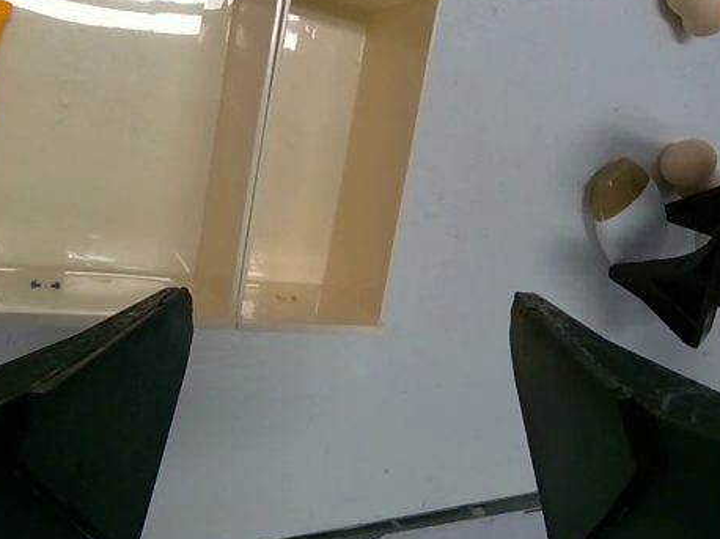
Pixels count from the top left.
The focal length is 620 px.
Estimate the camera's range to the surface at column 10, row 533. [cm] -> 7.9cm.
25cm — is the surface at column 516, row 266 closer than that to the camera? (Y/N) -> N.
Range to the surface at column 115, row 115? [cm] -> 29.2cm.
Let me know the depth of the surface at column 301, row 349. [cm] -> 36.8cm.
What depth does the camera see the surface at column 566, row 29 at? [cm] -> 40.1cm.
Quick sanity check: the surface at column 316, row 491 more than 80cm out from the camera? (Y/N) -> N.
